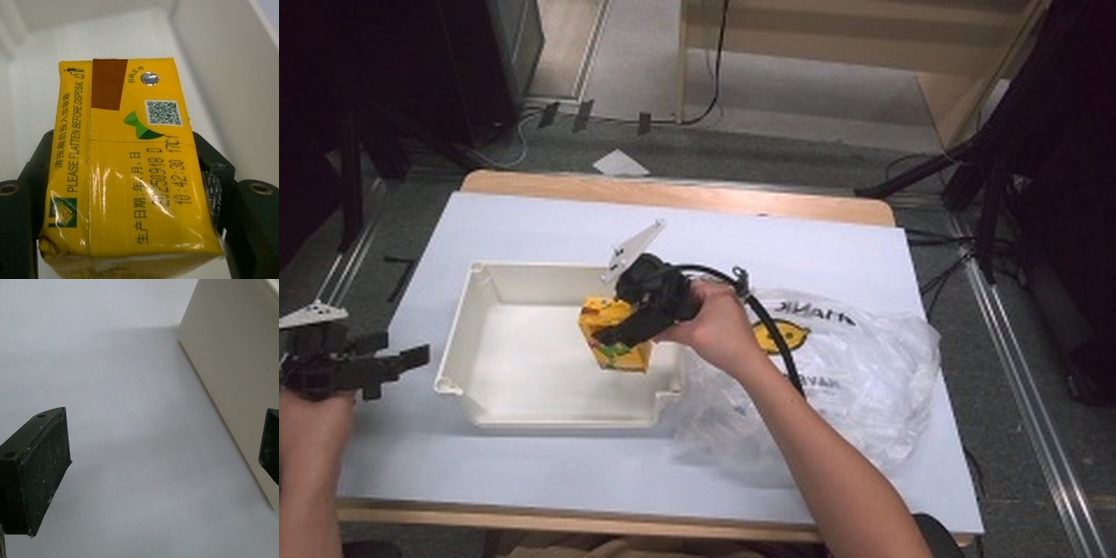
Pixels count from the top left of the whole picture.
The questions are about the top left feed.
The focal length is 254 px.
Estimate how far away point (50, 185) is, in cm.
7.3
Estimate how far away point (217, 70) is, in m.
0.207
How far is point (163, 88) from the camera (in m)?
0.087
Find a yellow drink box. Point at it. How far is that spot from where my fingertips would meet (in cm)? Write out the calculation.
Where the fingertips would meet: at (125, 154), depth ~ 11.2 cm
Yellow drink box: at (123, 174), depth ~ 7.2 cm
Forward = object depth - fingertip depth = 7.2 - 11.2 = -4.0 cm
Right of the fingertips ~ -0.4 cm
Down from the fingertips ~ 0.4 cm
Distance = sqrt(forward**2 + right**2 + down**2) = sqrt((-4.0)**2 + (-0.4)**2 + 0.4**2) = 4.0 cm
